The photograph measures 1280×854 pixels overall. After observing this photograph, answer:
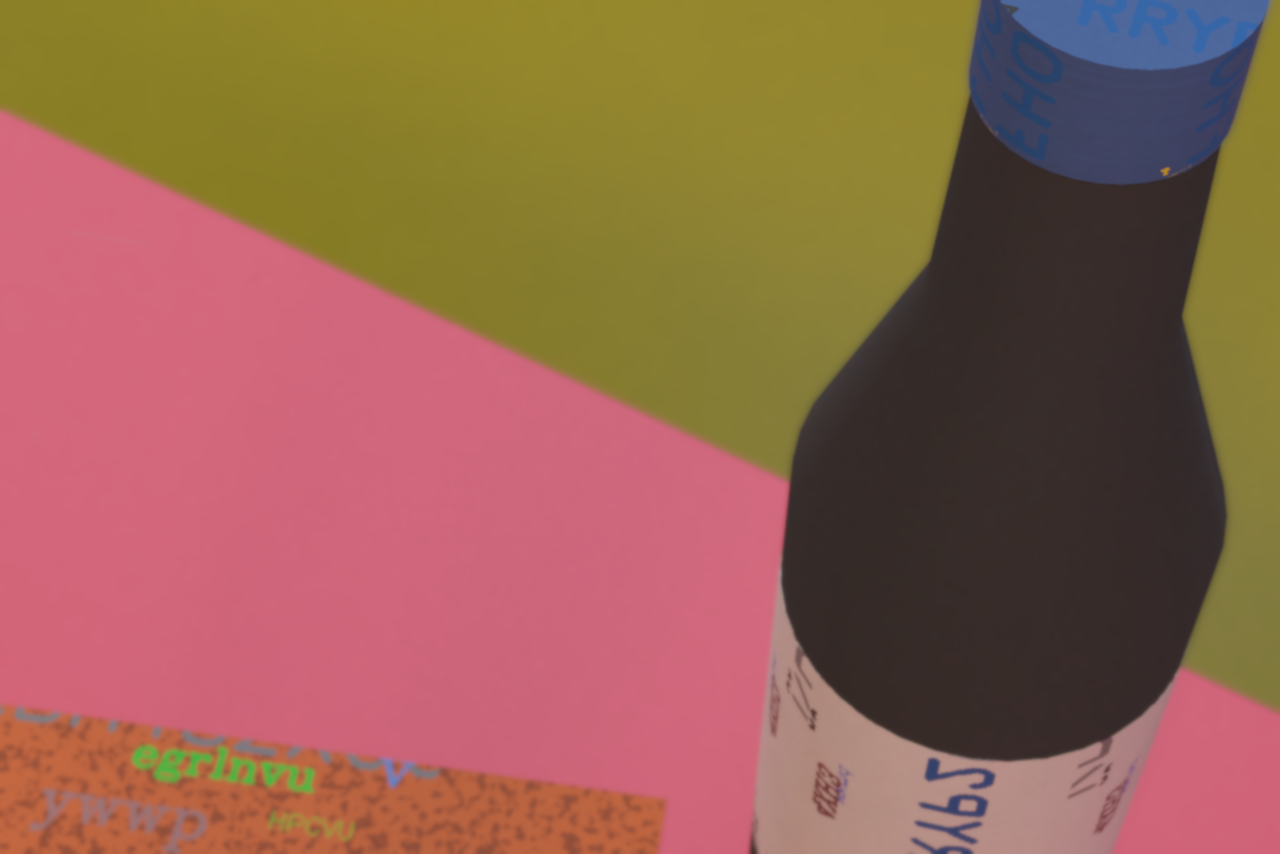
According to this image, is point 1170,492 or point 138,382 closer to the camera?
point 1170,492

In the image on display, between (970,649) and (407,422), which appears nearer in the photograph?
(970,649)

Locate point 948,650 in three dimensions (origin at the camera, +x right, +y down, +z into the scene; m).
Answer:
(0.040, 0.029, 0.307)

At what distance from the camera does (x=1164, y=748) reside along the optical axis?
1.504 ft

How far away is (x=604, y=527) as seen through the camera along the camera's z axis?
1.602 ft

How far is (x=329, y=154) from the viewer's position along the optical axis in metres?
1.424

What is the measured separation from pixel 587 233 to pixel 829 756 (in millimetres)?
1058

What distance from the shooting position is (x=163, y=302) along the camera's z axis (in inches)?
20.63

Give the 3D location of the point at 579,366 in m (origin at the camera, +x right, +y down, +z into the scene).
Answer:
(-0.034, -0.034, 1.326)

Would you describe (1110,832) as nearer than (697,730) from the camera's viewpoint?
Yes

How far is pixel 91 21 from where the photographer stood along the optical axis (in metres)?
1.492

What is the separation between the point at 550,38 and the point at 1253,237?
0.450 metres

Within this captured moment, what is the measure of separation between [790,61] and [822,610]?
118.8 cm

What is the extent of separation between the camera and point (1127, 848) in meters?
0.445

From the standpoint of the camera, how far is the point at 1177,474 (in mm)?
299

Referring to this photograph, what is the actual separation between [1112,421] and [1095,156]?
0.045 metres

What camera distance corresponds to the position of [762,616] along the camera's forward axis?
476 millimetres

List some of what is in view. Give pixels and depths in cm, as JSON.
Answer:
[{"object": "bottle", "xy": [1014, 463], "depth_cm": 29.0}]
